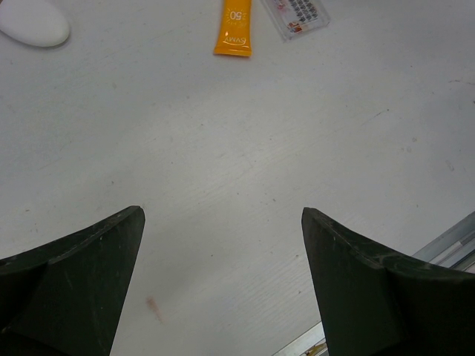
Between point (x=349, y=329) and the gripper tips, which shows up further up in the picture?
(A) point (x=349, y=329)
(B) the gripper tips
(B) the gripper tips
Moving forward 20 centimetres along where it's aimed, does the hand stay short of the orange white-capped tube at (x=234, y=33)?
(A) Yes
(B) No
(A) Yes
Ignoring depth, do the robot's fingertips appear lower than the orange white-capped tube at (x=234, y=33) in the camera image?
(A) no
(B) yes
(B) yes
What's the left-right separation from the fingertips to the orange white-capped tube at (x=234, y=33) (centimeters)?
0.7 centimetres to the right.
